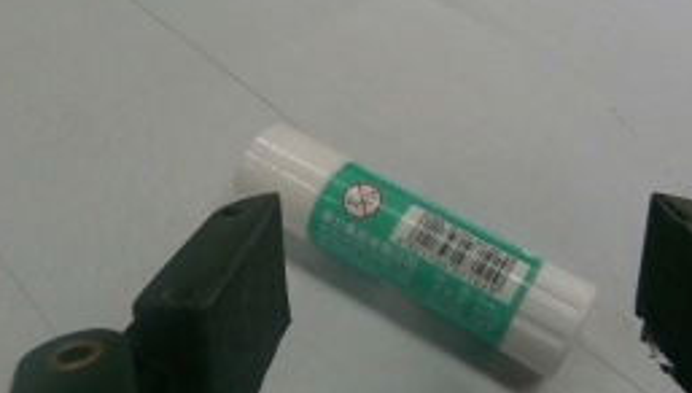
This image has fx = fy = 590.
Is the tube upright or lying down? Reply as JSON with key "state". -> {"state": "lying down"}
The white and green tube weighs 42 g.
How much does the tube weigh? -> The tube weighs 42 g.
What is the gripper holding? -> Nothing
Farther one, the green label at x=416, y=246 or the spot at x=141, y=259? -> spot at x=141, y=259
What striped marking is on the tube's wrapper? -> A black and white barcode
